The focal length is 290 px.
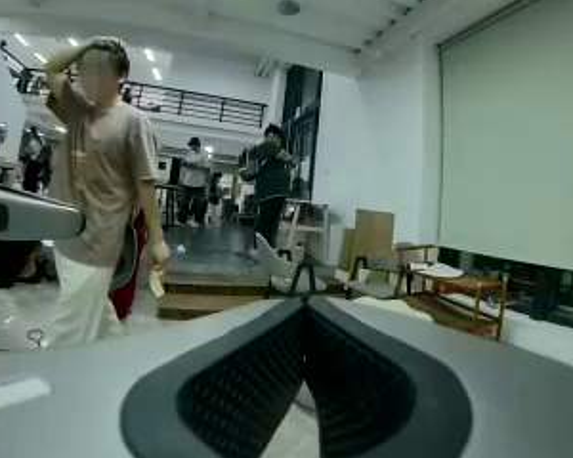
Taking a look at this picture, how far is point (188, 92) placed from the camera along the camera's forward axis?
4.758 m

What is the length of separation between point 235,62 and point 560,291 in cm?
560.6

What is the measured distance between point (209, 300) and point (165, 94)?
400.5 centimetres

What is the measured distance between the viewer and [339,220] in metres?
3.645

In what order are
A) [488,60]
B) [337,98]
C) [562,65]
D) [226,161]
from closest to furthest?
[562,65] < [488,60] < [337,98] < [226,161]

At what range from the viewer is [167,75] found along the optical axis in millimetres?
4636

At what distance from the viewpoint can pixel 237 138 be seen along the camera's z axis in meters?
5.078

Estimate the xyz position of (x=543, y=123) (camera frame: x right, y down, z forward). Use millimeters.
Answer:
(1602, -566, 1331)

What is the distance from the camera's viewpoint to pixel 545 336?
1322 mm

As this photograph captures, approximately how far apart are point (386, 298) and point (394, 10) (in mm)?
2513

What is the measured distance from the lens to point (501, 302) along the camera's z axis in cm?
138.6

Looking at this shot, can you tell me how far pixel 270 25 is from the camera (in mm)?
2595

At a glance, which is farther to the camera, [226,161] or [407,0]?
[226,161]

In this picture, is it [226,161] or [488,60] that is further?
[226,161]

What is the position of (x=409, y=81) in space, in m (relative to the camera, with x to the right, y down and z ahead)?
(1.136, -1.317, 2.269)

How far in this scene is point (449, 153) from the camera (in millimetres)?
2130

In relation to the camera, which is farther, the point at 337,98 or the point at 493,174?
the point at 337,98

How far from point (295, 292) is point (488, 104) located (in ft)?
6.493

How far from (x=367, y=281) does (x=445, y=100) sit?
5.542ft

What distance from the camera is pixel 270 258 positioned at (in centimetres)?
208.5

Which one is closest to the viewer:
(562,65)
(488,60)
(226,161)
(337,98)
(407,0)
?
(562,65)

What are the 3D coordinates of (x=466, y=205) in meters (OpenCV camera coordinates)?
(1.375, -0.127, 1.998)

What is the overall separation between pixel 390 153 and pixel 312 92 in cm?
285.2
